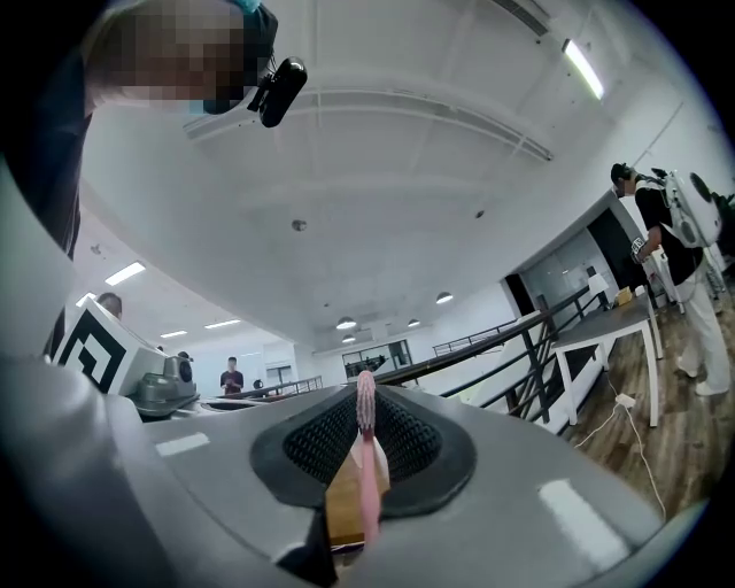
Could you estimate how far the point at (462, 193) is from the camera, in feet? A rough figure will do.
9 ft.
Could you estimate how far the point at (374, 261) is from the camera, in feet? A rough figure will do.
13 ft.
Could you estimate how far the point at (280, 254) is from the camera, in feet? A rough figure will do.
10 ft.
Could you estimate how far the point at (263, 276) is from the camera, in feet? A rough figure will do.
9 ft.
